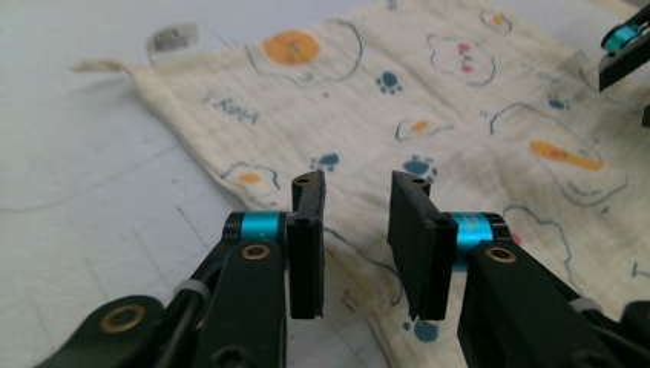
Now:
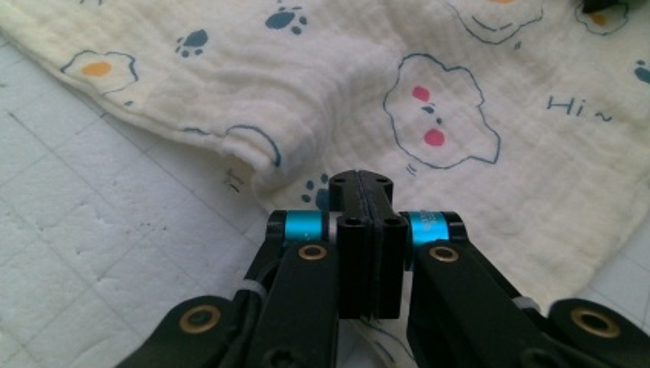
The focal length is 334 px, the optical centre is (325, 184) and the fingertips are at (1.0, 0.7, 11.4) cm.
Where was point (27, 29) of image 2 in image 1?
[200, 139]
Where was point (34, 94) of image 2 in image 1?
[197, 192]
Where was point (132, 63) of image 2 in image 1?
[275, 177]
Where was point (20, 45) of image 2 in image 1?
[193, 151]
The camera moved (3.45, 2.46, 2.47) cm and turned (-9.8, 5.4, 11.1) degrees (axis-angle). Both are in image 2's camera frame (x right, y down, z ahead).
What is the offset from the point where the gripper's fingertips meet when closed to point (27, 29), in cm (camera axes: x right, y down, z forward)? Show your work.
Same point in image 1: (200, 139)
Lens distortion: small
Corrected for the turn = (200, 139) rotated by (9.8, -5.4, -11.1) degrees = (145, 106)
Shift in x = 145 - 27 = 118 px
Pixels from centre = 145 - 325 = -180 px
Depth = (focal length * move right - pixels from centre * move ahead) / shift = (334 * 3.45 - (-180) * 2.47) / 118 = (1152.3 - (-444.6)) / 118 = 1596.9 / 118 = 13.5 cm
Right of the camera = (x - centre x) * depth / focal length = (27 - 325) * 13.5 / 334 = -12.0 cm
Down from the camera = (y - centre y) * depth / focal length = (29 - 184) * 13.5 / 334 = -6.3 cm
From the fingertips = (right, down, depth) - fingertips = (-12.0, -6.3, 13.5) - (1.0, 0.7, 11.4) = (-13.0, -7.0, 2.1) cm
Between the fingers? no
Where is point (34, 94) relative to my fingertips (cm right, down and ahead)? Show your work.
Same point in image 1: (197, 192)
Lens distortion: small
Corrected for the turn = (197, 192) rotated by (9.8, -5.4, -11.1) degrees = (157, 163)
Shift in x = 157 - 34 = 123 px
Pixels from centre = 157 - 325 = -168 px
Depth = (focal length * move right - pixels from centre * move ahead) / shift = (334 * 3.45 - (-168) * 2.47) / 123 = (1152.3 - (-414.96)) / 123 = 1567.26 / 123 = 12.7 cm
Right of the camera ≈ -11.2 cm
Down from the camera ≈ -3.5 cm
From the fingertips = (right, down, depth) - fingertips = (-11.2, -3.5, 12.7) - (1.0, 0.7, 11.4) = (-12.2, -4.2, 1.3) cm
Between the fingers? no
